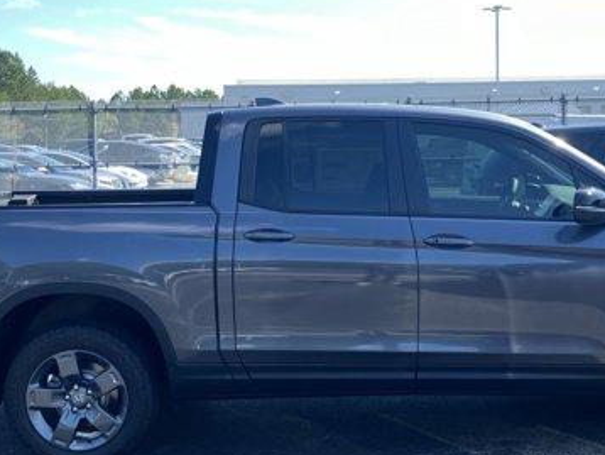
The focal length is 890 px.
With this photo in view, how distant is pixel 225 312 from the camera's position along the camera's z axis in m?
4.60

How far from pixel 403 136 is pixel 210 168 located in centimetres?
103

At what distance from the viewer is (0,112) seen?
1713 centimetres

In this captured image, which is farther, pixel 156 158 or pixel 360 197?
pixel 156 158

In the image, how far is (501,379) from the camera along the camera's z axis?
180 inches

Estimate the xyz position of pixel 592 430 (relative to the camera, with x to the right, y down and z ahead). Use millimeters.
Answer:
(1700, 1191, 5179)

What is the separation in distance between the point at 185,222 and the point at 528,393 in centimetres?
200

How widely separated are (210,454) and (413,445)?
1136 millimetres

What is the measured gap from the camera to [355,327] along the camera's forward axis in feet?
15.0

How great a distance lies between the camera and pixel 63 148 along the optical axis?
1807 cm

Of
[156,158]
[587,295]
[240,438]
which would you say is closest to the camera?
[587,295]

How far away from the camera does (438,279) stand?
4.49 meters

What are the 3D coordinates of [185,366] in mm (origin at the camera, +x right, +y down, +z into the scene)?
(-599, 710, 4676)

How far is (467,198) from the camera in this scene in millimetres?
4604

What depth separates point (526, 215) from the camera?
180 inches

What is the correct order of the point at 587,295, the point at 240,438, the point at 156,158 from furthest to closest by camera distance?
the point at 156,158
the point at 240,438
the point at 587,295

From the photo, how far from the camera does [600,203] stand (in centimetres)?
442

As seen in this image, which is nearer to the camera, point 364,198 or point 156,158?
point 364,198

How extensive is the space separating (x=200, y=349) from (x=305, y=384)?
1.87 ft

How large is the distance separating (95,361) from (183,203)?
95 centimetres

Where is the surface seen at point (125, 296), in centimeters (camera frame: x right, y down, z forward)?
(-89, 35, 463)

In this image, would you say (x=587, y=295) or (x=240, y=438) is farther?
(x=240, y=438)

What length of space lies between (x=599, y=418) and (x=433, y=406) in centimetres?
103
